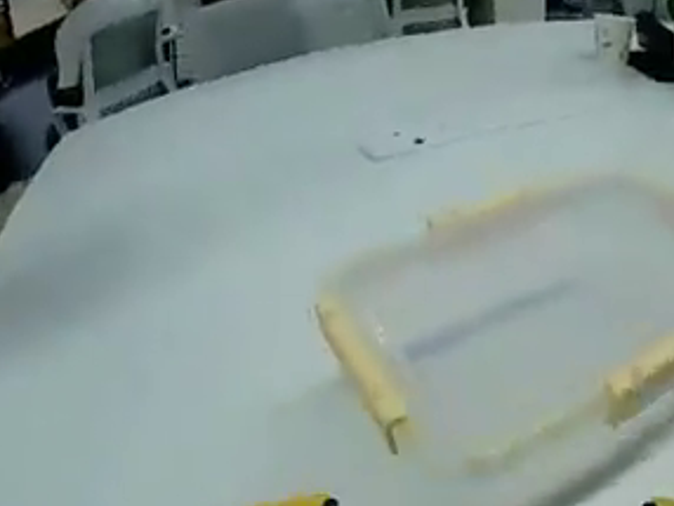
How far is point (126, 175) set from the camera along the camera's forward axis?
1.924 feet

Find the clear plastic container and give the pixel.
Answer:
[536,316]

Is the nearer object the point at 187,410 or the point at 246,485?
the point at 246,485

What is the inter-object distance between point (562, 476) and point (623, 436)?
0.04m

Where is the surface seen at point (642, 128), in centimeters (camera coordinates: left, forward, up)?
(-31.8, 45.1, 14.1)

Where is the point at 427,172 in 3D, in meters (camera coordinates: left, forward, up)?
(-0.077, 0.424, 0.069)

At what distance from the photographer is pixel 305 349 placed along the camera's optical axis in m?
0.27

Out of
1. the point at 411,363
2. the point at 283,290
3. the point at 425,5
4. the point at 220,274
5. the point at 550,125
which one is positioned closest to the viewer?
the point at 411,363

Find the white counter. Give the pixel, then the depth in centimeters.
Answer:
(100, 398), 27.4 centimeters

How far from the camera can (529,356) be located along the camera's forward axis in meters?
0.23

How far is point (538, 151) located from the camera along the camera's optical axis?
430 millimetres

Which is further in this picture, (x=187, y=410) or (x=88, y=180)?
(x=88, y=180)

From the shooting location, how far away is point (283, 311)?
1.002ft

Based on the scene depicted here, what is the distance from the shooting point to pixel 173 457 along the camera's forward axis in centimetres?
23.0

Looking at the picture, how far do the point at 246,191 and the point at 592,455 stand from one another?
0.37 m

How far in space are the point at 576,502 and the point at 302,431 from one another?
12.8cm

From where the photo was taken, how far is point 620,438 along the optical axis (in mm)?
181

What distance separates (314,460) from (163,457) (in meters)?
0.08

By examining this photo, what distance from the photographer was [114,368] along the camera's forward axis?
0.967ft
